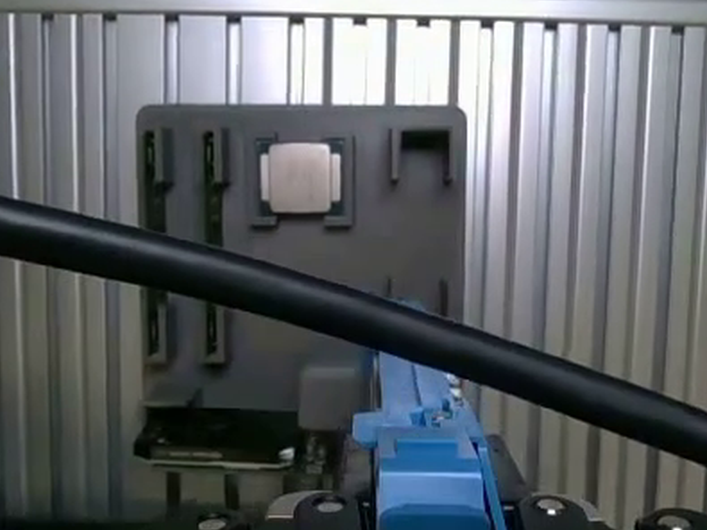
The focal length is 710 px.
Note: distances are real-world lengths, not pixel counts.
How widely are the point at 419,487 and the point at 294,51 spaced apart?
380 mm

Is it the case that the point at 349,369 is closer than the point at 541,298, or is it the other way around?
the point at 349,369

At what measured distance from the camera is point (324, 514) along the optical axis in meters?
0.108

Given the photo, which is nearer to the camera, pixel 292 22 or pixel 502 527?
pixel 502 527

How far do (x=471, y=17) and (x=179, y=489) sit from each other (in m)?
0.362

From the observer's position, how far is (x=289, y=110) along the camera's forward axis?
0.443 m

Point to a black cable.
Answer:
[67,239]

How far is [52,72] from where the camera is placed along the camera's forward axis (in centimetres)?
45.1

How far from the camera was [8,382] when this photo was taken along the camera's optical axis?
46.7 cm

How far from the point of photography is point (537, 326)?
45.5cm

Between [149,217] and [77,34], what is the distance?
0.419ft

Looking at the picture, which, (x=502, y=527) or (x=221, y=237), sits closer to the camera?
(x=502, y=527)

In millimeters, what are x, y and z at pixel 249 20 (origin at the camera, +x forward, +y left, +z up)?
(445, 65, 154)

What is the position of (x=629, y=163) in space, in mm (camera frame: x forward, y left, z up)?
(446, -176, 65)

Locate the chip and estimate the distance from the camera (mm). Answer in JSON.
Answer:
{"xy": [301, 174], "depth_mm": 431}

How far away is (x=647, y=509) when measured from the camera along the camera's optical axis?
460 mm

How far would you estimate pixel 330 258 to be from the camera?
44.5cm

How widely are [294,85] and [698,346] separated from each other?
310 millimetres

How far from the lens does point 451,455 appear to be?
12.2 centimetres
